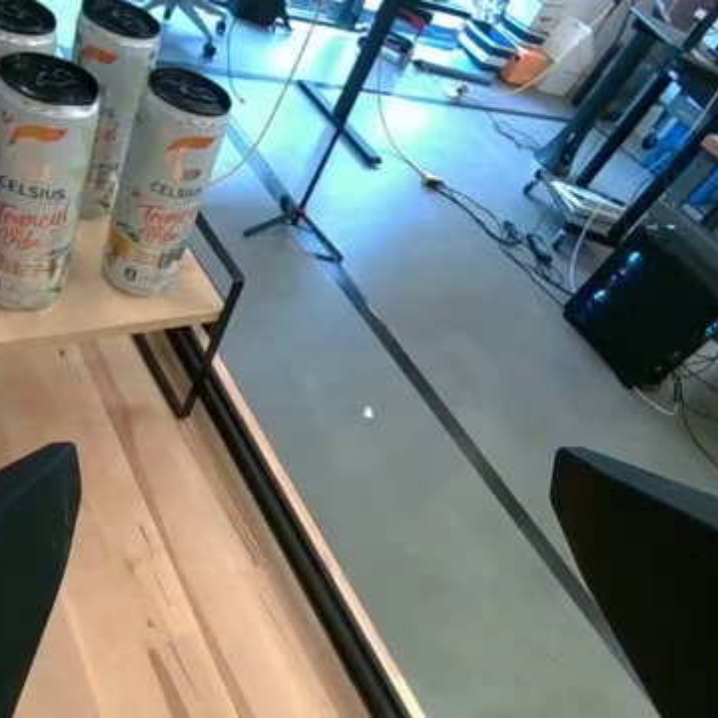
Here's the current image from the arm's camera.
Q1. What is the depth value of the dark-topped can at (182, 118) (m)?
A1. 0.389 m

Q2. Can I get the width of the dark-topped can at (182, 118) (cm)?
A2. 5.3 cm

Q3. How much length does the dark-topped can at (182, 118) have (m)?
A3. 0.157 m

